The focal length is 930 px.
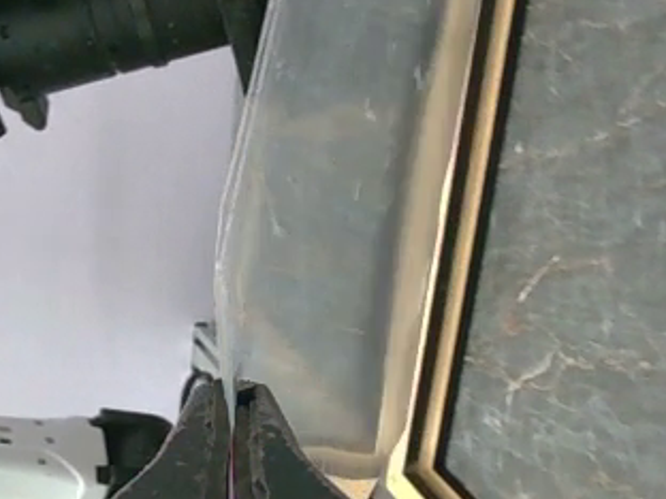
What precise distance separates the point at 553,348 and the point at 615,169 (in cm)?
7.8

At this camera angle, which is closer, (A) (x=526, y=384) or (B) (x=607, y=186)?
(B) (x=607, y=186)

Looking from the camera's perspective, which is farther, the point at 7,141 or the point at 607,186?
the point at 7,141

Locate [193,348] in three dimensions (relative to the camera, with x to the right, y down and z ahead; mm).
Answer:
(-149, 105, 963)

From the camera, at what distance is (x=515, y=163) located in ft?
1.374

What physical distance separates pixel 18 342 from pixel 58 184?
0.164 m

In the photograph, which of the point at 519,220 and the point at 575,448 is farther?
the point at 519,220

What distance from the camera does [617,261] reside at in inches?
13.91

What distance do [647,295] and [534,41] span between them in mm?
129

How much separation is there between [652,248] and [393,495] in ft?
0.668

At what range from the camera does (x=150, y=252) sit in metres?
0.924

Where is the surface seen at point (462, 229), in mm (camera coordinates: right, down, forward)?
(59, -9, 443)

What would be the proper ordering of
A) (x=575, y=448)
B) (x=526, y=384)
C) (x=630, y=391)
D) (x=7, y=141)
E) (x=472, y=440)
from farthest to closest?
(x=7, y=141) > (x=472, y=440) > (x=526, y=384) > (x=575, y=448) > (x=630, y=391)

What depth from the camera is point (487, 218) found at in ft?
1.441

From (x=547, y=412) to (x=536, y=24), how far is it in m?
0.164

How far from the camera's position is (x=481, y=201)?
442 mm

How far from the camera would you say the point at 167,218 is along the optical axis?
0.923 m

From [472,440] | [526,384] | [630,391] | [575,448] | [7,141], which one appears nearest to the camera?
[630,391]

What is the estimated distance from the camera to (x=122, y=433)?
23.84 inches

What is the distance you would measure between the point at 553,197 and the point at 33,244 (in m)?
0.619

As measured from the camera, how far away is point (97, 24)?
0.408 m

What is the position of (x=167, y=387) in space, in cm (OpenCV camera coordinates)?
(-17.6, 14.6, 96.2)

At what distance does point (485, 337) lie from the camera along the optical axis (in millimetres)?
435
